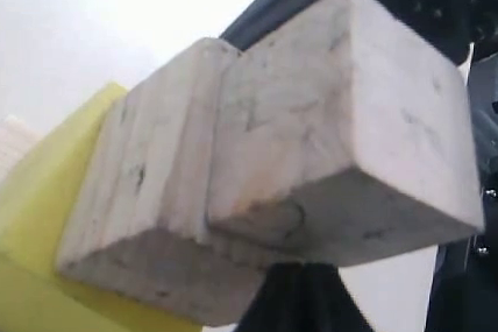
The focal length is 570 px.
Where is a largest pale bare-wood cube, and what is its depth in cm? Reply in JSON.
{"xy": [343, 153], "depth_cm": 8.8}
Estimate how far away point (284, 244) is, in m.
0.11
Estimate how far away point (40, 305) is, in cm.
15.2
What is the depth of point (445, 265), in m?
0.51
